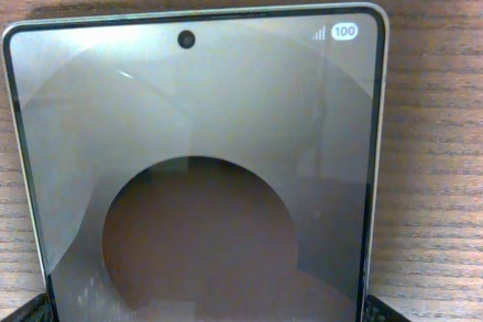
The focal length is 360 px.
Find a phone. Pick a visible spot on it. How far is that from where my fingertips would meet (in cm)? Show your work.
Where the fingertips would meet: pixel (212, 316), depth: about 9.5 cm
Phone: pixel (198, 113), depth: about 7.9 cm
Forward = object depth - fingertip depth = 7.9 - 9.5 = -1.6 cm
Right of the fingertips: about -0.3 cm
Down from the fingertips: about -5.0 cm
Distance = sqrt(forward^2 + right^2 + down^2) = sqrt((-1.6)^2 + (-0.3)^2 + (-5.0)^2) = 5.3 cm
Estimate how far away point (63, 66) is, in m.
0.077
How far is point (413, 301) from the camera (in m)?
0.095
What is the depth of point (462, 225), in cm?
8.8
